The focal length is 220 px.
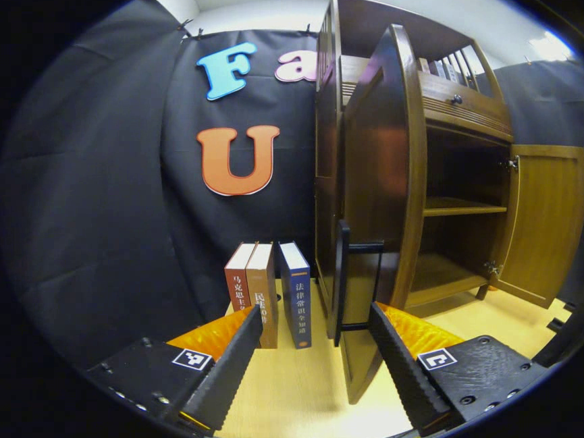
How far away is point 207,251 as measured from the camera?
0.813 m

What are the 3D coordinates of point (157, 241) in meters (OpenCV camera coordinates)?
(-0.468, 0.091, 0.641)

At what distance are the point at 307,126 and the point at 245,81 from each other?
1.112 ft

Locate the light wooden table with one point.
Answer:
[290,400]

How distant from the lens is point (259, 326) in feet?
0.466

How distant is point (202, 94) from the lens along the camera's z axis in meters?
0.661

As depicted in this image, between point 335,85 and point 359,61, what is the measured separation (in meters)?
0.090

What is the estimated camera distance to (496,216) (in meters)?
0.439

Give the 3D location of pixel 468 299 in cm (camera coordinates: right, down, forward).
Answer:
(58.8, 32.8, 50.7)

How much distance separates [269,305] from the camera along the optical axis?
1.325 ft

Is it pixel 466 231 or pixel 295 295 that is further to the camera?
pixel 466 231

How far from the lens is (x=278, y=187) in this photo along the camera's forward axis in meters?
0.792

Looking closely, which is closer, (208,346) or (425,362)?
(425,362)

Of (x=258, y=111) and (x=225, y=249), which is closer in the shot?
(x=258, y=111)

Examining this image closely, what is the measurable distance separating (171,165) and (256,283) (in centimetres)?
61.0

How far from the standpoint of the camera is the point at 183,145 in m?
0.691

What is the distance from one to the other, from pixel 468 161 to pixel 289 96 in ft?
2.391

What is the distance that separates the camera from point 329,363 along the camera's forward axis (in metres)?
0.387
